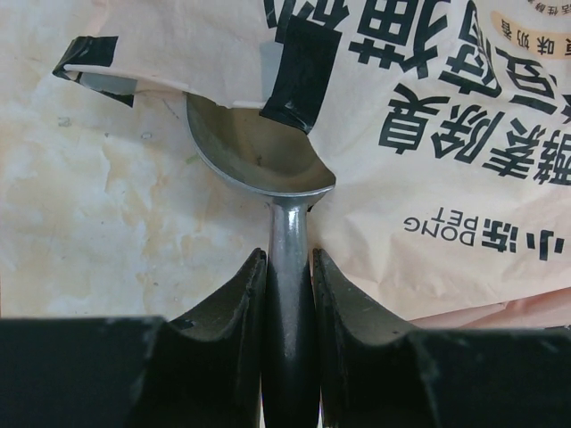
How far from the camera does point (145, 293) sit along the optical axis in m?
0.219

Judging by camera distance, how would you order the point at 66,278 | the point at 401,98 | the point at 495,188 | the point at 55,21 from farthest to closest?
1. the point at 66,278
2. the point at 55,21
3. the point at 495,188
4. the point at 401,98

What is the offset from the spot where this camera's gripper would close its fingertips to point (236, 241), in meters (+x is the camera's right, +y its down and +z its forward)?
(-0.034, -0.003, 0.068)

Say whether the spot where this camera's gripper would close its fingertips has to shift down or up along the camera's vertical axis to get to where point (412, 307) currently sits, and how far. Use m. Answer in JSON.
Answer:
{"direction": "down", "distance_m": 0.021}

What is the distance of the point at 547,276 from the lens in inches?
5.65

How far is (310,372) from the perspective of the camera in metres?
0.105

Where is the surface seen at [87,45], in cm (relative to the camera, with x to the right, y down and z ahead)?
(-8.1, -6.8, 13.7)

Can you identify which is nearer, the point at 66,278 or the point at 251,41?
the point at 251,41

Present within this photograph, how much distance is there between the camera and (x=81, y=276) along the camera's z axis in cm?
21.5

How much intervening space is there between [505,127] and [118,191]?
202 millimetres

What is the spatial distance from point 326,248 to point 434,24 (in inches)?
3.40

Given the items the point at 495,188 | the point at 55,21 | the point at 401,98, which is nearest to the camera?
the point at 401,98

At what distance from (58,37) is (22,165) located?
0.076 metres

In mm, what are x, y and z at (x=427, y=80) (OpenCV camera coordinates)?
(46, -45, 116)

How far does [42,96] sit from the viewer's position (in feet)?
0.649

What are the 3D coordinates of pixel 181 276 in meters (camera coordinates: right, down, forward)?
(-0.068, 0.039, 0.219)

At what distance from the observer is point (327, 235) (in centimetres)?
14.0

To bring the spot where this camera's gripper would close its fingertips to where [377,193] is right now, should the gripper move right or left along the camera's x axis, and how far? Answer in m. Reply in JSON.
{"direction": "right", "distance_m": 0.033}

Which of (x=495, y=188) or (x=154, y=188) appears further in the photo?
(x=154, y=188)

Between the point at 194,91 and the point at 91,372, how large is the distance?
0.374 ft

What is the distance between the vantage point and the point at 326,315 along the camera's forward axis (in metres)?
0.097

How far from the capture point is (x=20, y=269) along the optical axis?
0.212 m

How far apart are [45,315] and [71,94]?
137 millimetres

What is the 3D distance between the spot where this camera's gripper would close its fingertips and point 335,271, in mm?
33

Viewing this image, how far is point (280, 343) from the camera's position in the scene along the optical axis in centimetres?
10.8

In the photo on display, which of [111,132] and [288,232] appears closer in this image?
[288,232]

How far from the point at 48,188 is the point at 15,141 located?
1.25 inches
